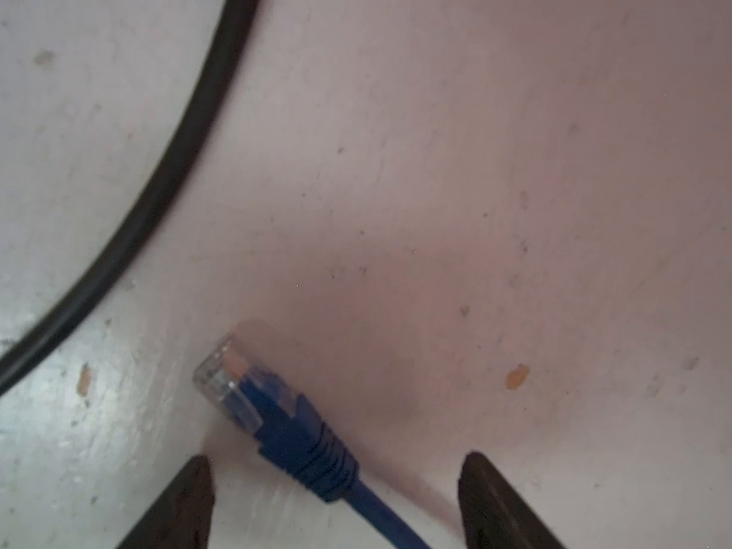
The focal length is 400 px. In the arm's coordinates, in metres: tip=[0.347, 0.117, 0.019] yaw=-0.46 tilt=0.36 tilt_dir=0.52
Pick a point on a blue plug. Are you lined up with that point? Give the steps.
Blue plug: at (258, 393)
Where the gripper would land: (325, 477)
Offset right in the image ~ -0.014 m
Offset up in the image ~ 0.022 m
Image right, in the arm's axes = (cos(yaw), sin(yaw)) = (cos(-0.46), sin(-0.46)) = (0.896, -0.444)
Image up, in the arm's axes = (-sin(yaw), cos(yaw)) = (0.444, 0.896)
Move = offset right * image right + offset up * image up = -0.014 * (0.896, -0.444) + 0.022 * (0.444, 0.896) = (-0.003, 0.026) m
New position = tip + move = (0.347, 0.117) + (-0.003, 0.026) = (0.344, 0.143) m
Distance to move = sqrt((-0.003)**2 + 0.026**2) = 0.026 m
Lined up (within 0.02 m)? 0.026 >= 0.02, so no
